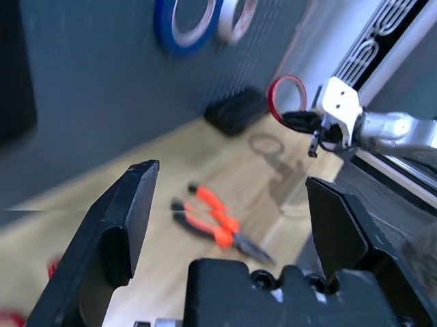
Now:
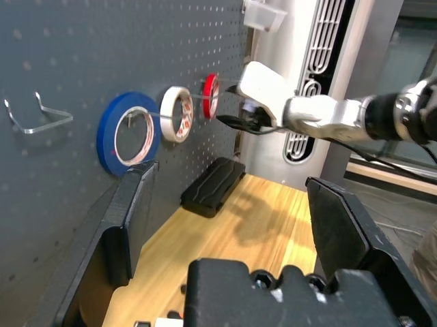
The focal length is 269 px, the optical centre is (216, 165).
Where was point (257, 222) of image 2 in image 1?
[272, 157]
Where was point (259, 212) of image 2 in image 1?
[277, 150]
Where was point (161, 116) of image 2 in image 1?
[224, 2]
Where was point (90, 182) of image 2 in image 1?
[137, 41]
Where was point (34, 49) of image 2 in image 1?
out of view
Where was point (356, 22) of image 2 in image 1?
out of view
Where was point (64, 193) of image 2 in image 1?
[111, 39]
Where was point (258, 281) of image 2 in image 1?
on the gripper
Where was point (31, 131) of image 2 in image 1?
out of view
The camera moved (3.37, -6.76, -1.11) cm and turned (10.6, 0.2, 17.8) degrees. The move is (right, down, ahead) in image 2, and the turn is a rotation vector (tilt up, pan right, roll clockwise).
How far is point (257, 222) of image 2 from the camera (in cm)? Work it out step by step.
Match in image 1: (272, 157)
Lens distortion: small
Corrected for the turn = (272, 157) rotated by (-10.6, -0.2, -17.8) degrees = (274, 189)
Shift in y = 189 − 222 = -33 px
Pixels from centre = 189 − 165 = 24 px
Depth = (focal length × move down − pixels from centre × move ahead) ÷ shift = (269 × (-6.76) − 24 × (-1.11)) ÷ (-33) = (-1818.44 − (-26.64)) ÷ (-33) = -1791.8 ÷ (-33) = 54.3 cm
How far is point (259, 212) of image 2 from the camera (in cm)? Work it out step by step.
Match in image 1: (277, 150)
Lens distortion: small
Corrected for the turn = (277, 150) rotated by (-10.6, -0.2, -17.8) degrees = (276, 181)
Shift in y = 181 − 212 = -31 px
Pixels from centre = 181 − 165 = 16 px
Depth = (focal length × move down − pixels from centre × move ahead) ÷ shift = (269 × (-6.76) − 16 × (-1.11)) ÷ (-31) = (-1818.44 − (-17.76)) ÷ (-31) = -1800.68 ÷ (-31) = 58.1 cm
